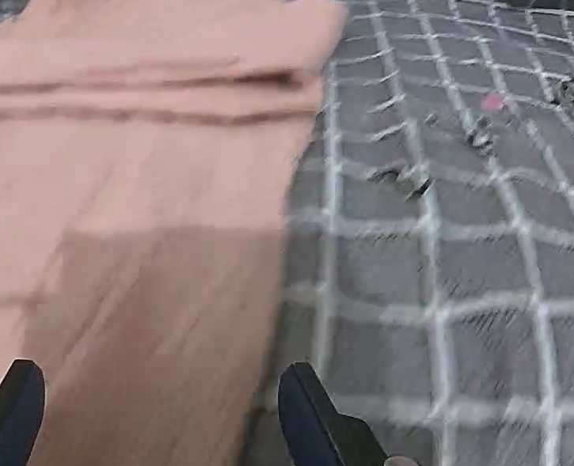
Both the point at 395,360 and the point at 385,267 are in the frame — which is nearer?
the point at 395,360

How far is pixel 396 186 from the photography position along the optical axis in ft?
0.709

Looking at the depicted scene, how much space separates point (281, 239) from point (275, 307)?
3.3cm

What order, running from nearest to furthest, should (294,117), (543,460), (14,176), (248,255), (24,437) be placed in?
(24,437)
(543,460)
(248,255)
(14,176)
(294,117)

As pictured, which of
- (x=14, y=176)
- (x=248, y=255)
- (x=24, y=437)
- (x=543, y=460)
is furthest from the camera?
(x=14, y=176)

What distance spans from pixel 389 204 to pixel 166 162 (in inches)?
4.02

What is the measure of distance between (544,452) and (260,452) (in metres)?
0.090

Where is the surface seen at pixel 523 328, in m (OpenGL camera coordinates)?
(0.084, -0.031, -0.154)

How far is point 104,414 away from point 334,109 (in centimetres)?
21.1

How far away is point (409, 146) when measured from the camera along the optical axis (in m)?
0.242

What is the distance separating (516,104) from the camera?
0.972 feet

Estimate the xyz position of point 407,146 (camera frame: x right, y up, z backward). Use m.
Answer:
(0.063, 0.043, -0.242)

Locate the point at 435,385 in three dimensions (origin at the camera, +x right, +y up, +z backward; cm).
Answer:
(4.8, -4.6, -14.3)

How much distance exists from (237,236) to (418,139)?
0.397ft

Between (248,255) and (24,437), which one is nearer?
(24,437)

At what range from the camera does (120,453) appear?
120 mm

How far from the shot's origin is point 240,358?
145 mm

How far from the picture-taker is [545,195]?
21.2 cm

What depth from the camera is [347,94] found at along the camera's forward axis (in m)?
0.292

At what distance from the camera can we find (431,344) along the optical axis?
0.153 metres

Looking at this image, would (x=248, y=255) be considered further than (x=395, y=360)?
Yes

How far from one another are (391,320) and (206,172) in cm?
10.6

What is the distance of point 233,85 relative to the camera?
0.928ft
